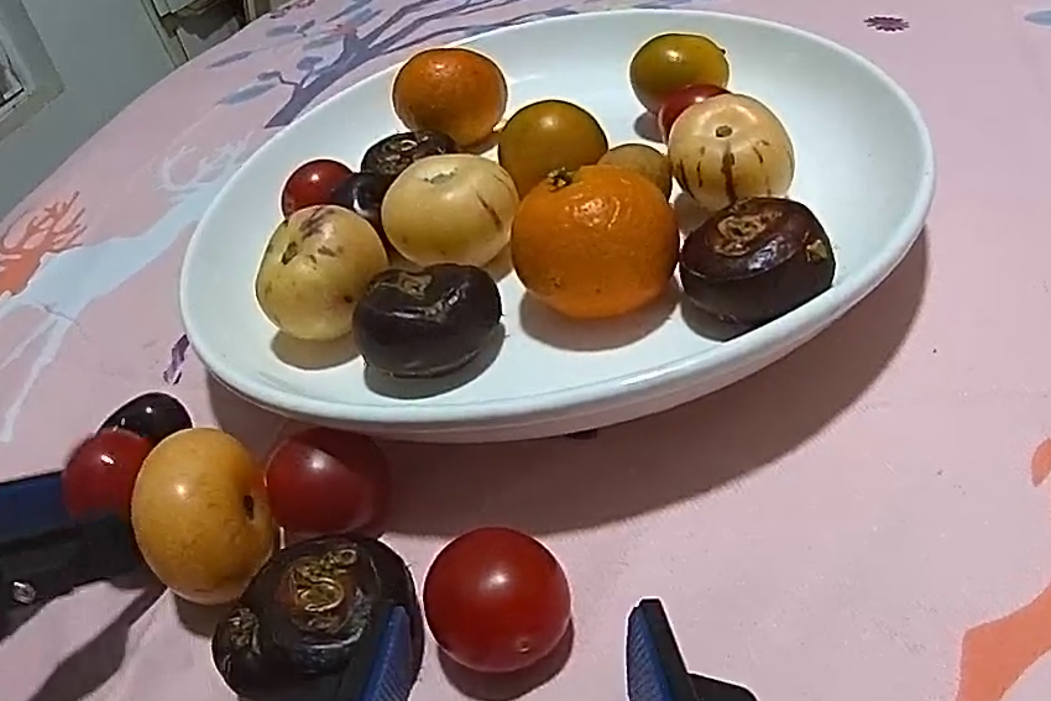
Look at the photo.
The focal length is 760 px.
**Question:** Suppose the brown-yellow round fruit @ (203,522) is pushed on its left side, camera view. Does it slide toward the red tomato @ (498,594)?
Options: no | yes
**Answer:** yes

**Question:** If the brown-yellow round fruit @ (203,522) stays put and the red tomato @ (498,594) is nudged so they touch, which way is the red tomato @ (498,594) nudged, right or left, as the camera sees it?
Options: left | right
**Answer:** left

